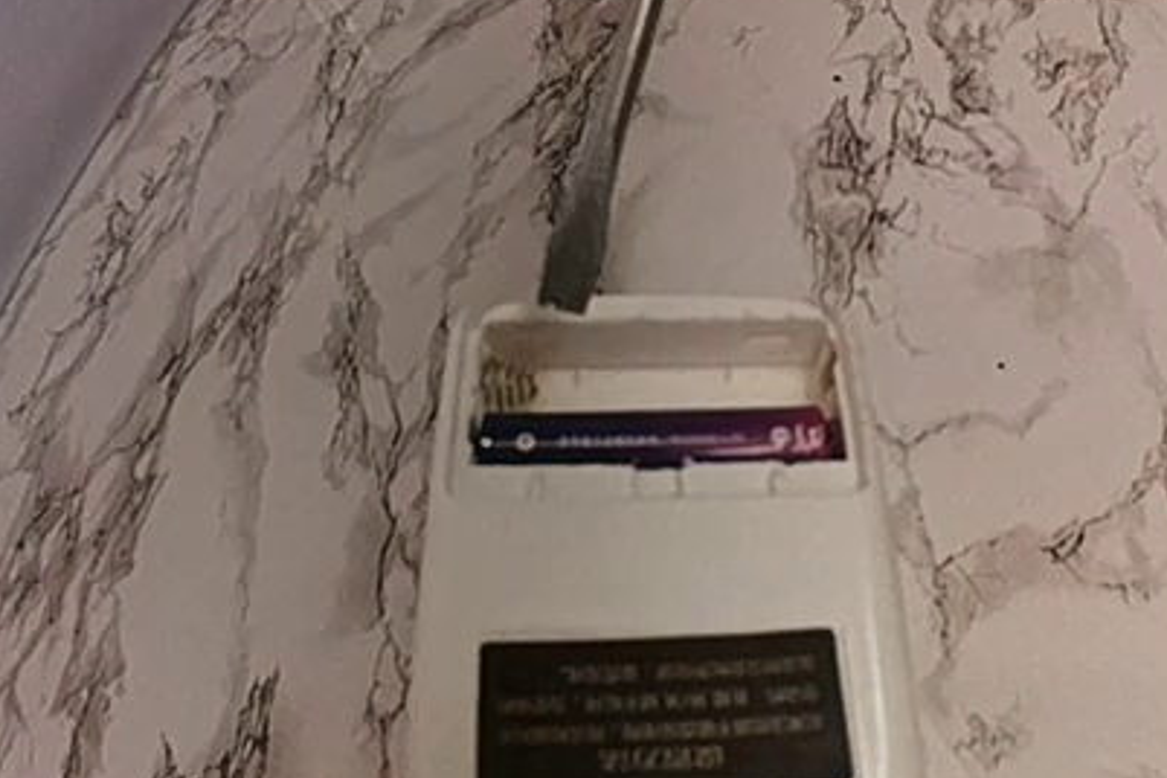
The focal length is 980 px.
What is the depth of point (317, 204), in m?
0.452
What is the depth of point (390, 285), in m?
0.403
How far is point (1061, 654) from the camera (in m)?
0.244
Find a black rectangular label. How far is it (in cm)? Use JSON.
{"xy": [628, 718], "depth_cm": 9.2}
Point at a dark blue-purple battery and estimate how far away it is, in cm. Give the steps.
Pixel: (770, 431)
Opposite edges: (474, 442), (839, 434)
Apparent span = sqrt((839 - 474)^2 + (442 - 434)^2) = 365 px
Physical span: about 4.4 cm
Distance from the camera = focal length * physical span / apparent span = 980 * 4.4 / 365 = 11.8 cm
